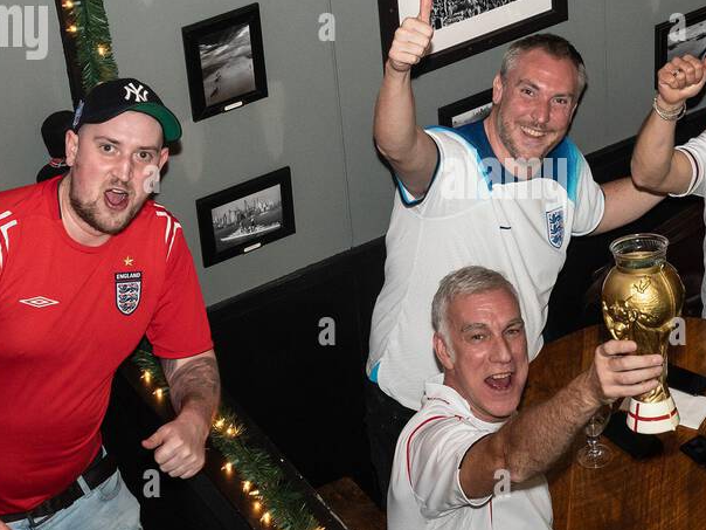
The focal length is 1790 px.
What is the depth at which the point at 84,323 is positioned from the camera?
13.7 ft

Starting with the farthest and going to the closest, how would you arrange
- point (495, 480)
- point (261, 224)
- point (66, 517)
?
point (261, 224) > point (66, 517) > point (495, 480)

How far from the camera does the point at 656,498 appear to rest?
455 cm

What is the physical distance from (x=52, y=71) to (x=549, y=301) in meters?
1.88

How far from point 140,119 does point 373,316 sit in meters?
1.25

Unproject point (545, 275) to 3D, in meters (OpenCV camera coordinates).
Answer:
(0.53, 0.03, 4.95)

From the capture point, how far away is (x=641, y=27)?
570cm

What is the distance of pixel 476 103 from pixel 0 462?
77.1 inches

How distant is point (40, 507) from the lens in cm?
438

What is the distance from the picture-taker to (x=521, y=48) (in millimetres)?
4748

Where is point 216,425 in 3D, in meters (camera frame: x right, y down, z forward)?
(-0.33, 0.39, 4.41)

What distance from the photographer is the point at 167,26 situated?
485cm

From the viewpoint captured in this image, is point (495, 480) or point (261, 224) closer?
point (495, 480)

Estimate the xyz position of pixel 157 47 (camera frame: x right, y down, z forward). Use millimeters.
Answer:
(-522, -582, 4853)

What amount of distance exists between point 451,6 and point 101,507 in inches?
71.5

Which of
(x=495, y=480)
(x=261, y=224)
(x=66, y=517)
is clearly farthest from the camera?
(x=261, y=224)

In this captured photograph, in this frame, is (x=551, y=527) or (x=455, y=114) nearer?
(x=551, y=527)

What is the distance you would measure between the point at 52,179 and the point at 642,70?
7.65 feet

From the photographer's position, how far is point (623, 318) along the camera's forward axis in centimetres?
343

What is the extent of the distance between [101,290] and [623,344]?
1483 mm

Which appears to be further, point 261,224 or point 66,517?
point 261,224

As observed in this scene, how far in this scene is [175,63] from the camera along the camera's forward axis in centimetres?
490

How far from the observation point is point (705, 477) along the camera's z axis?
459 cm
